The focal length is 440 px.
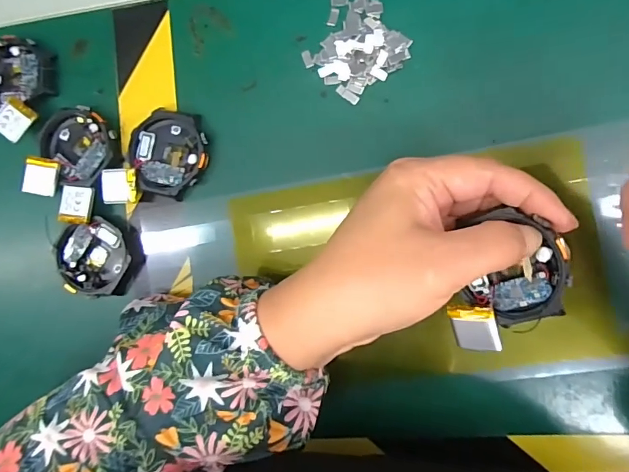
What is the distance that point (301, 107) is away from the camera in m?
0.269

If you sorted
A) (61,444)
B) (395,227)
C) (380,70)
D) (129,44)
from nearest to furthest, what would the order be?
(395,227)
(61,444)
(380,70)
(129,44)

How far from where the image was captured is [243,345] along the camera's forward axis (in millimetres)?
191

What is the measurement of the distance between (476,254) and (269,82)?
0.169 metres

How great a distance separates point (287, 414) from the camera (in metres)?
0.215

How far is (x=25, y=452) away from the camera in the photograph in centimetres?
20.8

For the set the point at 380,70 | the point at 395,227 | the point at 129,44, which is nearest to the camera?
the point at 395,227

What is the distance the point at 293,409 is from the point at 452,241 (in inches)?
4.40

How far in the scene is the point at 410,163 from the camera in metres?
0.195

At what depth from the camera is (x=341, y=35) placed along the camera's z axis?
0.260m

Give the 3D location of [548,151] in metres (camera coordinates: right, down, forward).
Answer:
(0.165, -0.060, 0.310)

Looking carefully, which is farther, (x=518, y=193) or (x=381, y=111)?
(x=381, y=111)

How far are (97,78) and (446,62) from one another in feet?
0.748

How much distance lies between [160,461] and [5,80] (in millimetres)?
272

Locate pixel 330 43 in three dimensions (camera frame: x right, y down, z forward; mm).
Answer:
(10, -117, 261)

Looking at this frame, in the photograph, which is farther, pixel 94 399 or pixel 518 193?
pixel 94 399

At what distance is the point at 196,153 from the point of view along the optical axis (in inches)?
10.71

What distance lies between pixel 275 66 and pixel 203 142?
0.065 meters

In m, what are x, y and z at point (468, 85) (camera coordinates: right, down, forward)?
(0.098, -0.096, 0.275)

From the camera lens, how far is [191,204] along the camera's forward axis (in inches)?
11.06

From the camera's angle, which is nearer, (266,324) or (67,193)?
(266,324)

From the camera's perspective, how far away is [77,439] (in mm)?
207

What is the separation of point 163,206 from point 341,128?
12.4cm
